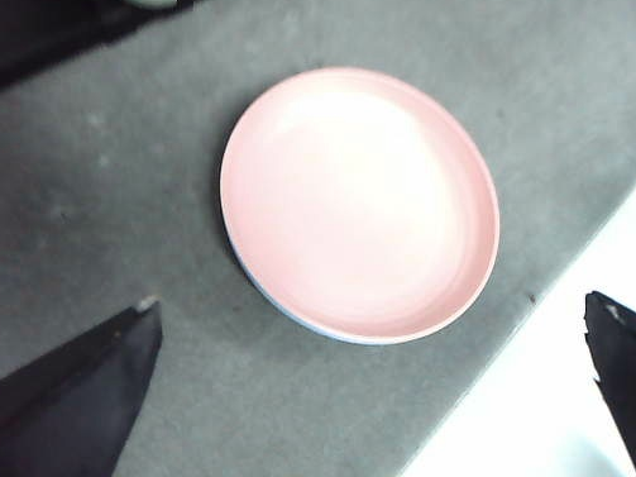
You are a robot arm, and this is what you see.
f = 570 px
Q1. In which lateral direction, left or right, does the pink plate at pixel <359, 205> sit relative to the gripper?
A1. left

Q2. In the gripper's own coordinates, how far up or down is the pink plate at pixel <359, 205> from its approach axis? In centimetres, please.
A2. down 9.8 cm

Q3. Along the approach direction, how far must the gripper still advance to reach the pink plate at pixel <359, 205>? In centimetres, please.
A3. approximately 28.2 cm

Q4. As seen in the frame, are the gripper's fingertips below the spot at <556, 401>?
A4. no

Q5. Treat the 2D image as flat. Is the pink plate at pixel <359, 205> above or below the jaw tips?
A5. above

